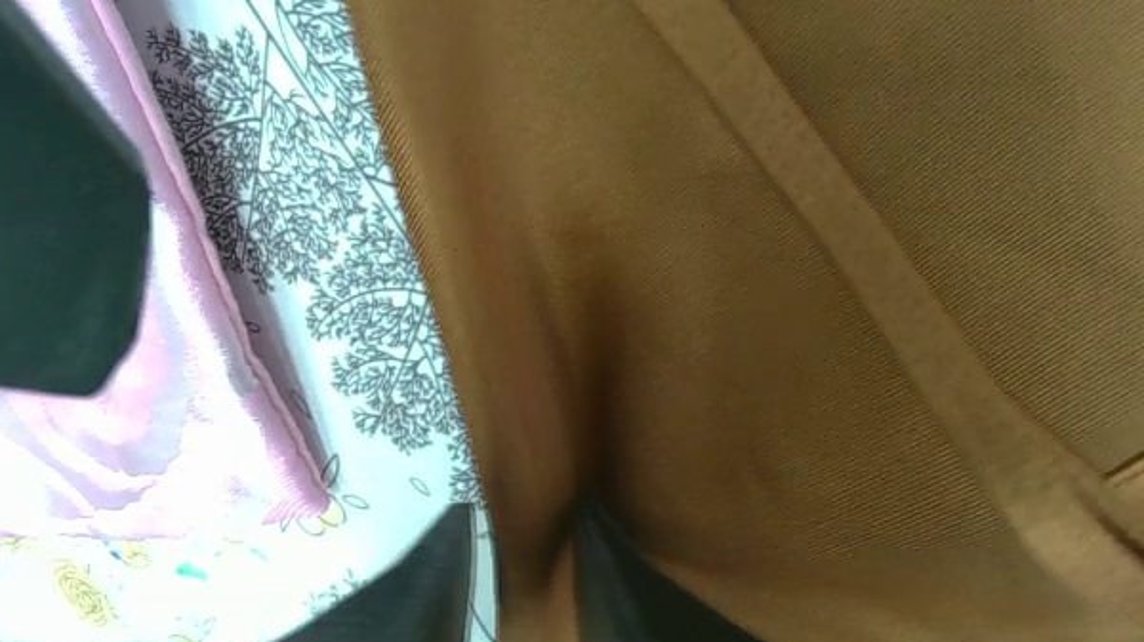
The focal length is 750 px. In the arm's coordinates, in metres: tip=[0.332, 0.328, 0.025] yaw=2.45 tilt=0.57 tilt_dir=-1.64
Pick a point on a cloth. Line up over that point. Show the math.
Cloth: at (776, 244)
Spot straight below the gripper: (527, 531)
Offset right in the image ≈ 0.041 m
Offset up in the image ≈ 0.059 m
Image right, in the arm's axes = (cos(yaw), sin(yaw)) = (cos(2.45), sin(2.45)) = (-0.770, 0.638)
Image up, in the arm's axes = (-sin(yaw), cos(yaw)) = (-0.638, -0.770)
Move = offset right × image right + offset up × image up = 0.041 × (-0.770, 0.638) + 0.059 × (-0.638, -0.770) = (-0.069, -0.019) m
Goal = tip + move = (0.332, 0.328) + (-0.069, -0.019) = (0.263, 0.309) m
Length of the move = √((-0.069)² + (-0.019)²) = 0.072 m
Lined up before moving (within 0.02 m)? 0.072 ≥ 0.02, so no
